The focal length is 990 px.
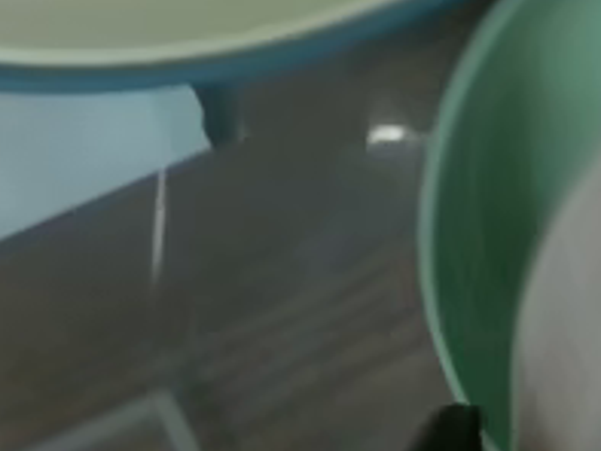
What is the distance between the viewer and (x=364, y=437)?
218 mm

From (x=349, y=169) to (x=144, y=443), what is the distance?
6.8cm

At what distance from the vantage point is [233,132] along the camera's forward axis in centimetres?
20.3

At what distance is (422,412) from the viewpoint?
8.54 inches

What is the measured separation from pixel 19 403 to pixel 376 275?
0.237ft

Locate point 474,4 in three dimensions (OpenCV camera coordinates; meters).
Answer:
(0.035, -0.045, 0.197)

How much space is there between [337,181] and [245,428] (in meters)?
0.054

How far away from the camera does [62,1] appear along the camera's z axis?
0.147m

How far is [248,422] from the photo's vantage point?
8.52 inches

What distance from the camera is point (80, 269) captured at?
209mm

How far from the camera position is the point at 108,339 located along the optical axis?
8.37 inches

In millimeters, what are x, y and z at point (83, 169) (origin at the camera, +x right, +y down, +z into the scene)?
(-40, -11, 204)

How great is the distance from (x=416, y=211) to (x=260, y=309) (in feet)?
0.121

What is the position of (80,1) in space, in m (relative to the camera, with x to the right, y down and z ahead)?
(-0.030, -0.032, 0.146)

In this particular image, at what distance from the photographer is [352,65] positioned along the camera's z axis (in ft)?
0.655

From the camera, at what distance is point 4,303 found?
0.211 metres
